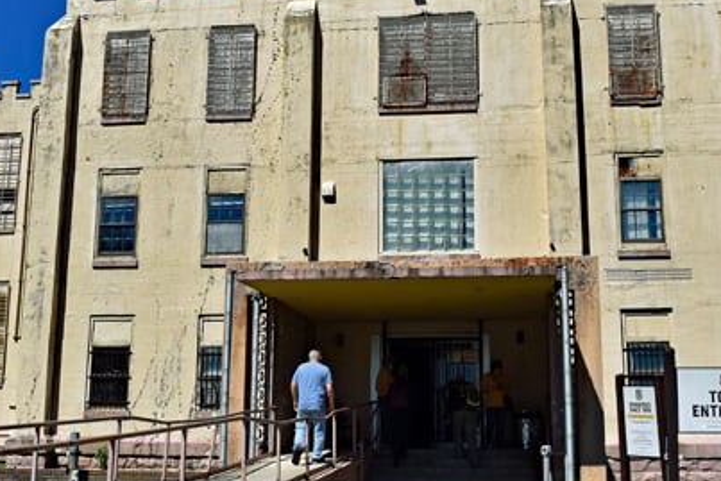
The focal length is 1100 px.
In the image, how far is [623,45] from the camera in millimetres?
22264

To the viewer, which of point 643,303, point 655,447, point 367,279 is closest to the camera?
point 655,447

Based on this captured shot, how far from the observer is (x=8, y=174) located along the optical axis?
2686 centimetres

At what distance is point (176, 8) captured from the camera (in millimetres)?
23760

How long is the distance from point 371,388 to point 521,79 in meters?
7.03

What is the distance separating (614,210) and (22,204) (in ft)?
46.2

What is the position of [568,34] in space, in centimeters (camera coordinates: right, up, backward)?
(416, 412, -2180)

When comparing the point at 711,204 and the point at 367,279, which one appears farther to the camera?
the point at 711,204

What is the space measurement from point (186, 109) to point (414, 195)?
17.2 ft

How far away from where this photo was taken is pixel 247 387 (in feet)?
61.5

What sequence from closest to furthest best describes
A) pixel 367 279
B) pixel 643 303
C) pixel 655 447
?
pixel 655 447 → pixel 367 279 → pixel 643 303

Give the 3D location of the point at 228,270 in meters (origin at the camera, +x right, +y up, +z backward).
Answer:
(-2.23, -0.51, -18.50)

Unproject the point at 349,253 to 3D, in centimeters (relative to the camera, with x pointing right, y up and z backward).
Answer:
(-22, -25, -2216)

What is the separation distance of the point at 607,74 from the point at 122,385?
11.8 meters

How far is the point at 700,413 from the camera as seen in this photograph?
12017 millimetres

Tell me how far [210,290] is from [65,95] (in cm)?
540

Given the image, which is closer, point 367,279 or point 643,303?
point 367,279

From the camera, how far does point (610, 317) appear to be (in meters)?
21.5

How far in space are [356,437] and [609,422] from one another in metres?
4.90

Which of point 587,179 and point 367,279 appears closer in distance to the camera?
point 367,279

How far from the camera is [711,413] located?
12.0 meters

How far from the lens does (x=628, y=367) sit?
21.5 m

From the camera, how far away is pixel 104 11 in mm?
24071
